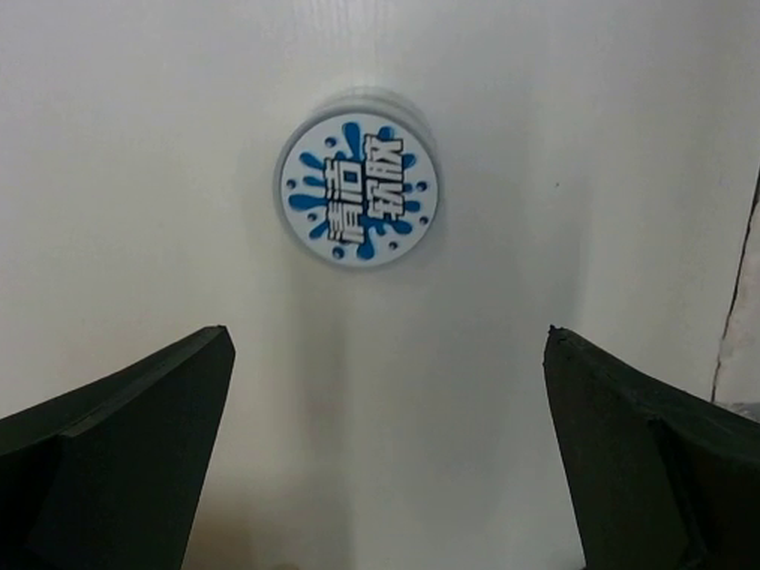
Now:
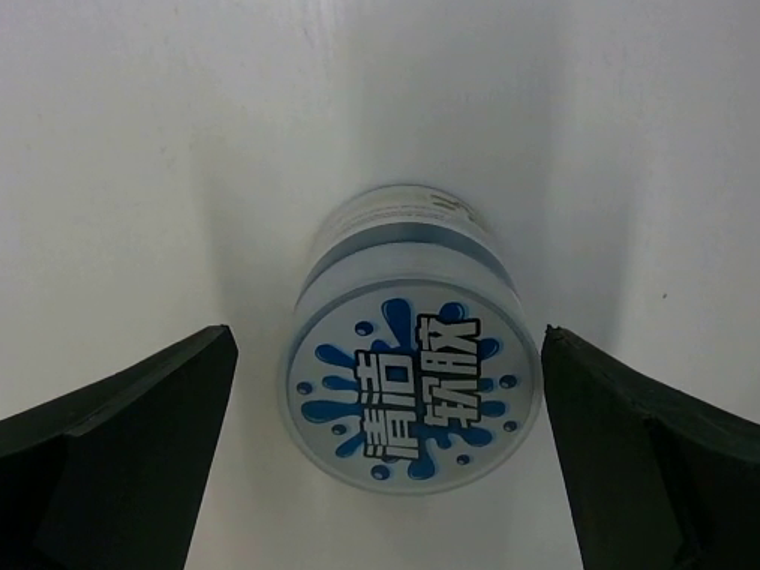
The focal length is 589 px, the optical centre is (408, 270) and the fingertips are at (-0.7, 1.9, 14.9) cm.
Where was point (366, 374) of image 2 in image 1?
[330, 175]
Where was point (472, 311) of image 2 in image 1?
[398, 132]
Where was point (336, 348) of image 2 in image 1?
[312, 155]
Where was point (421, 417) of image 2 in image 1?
[366, 211]
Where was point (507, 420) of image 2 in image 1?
[421, 216]
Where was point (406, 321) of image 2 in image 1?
[357, 138]
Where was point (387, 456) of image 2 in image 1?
[343, 240]
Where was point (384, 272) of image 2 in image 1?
[345, 107]
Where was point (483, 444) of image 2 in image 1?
[406, 233]
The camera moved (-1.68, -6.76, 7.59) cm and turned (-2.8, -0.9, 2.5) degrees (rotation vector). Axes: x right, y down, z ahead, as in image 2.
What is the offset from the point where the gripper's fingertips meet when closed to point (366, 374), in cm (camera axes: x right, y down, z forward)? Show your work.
In image 1: (330, 175)
Lens distortion: small
With the camera's turn undone = (330, 175) rotated by (2.8, 0.9, -2.5) degrees = (334, 149)
Parallax in y = 149 - 374 = -225 px
Pixels from centre = 149 - 270 = -121 px
Depth = (focal length * move down - pixels from centre * move ahead) / parallax = (589 * (-6.76) - (-121) * 7.59) / (-225) = (-3981.64 - (-918.39)) / (-225) = -3063.25 / (-225) = 13.6 cm
Right of the camera = (x - centre x) * depth / focal length = (366 - 408) * 13.6 / 589 = -1.0 cm
Down from the camera = (y - centre y) * depth / focal length = (374 - 270) * 13.6 / 589 = 2.4 cm
Offset = (right, down, depth) - fingertips = (-1.0, 2.4, 13.6) - (-0.7, 1.9, 14.9) = (-0.3, 0.5, -1.3) cm
Would closing now pinch that exact spot? yes
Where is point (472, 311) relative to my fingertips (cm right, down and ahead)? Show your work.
In image 1: (398, 132)
Lens distortion: small
With the camera's turn undone = (398, 132) rotated by (2.8, 0.9, -2.5) degrees = (400, 102)
Parallax in y = 102 - 311 = -209 px
Pixels from centre = 102 - 270 = -168 px
Depth = (focal length * move down - pixels from centre * move ahead) / parallax = (589 * (-6.76) - (-168) * 7.59) / (-209) = (-3981.64 - (-1275.12)) / (-209) = -2706.52 / (-209) = 12.9 cm
Right of the camera = (x - centre x) * depth / focal length = (472 - 408) * 12.9 / 589 = 1.4 cm
Down from the camera = (y - centre y) * depth / focal length = (311 - 270) * 12.9 / 589 = 0.9 cm
Offset = (right, down, depth) - fingertips = (1.4, 0.9, 12.9) - (-0.7, 1.9, 14.9) = (2.1, -1.0, -2.0) cm
Would closing now pinch that exact spot? no
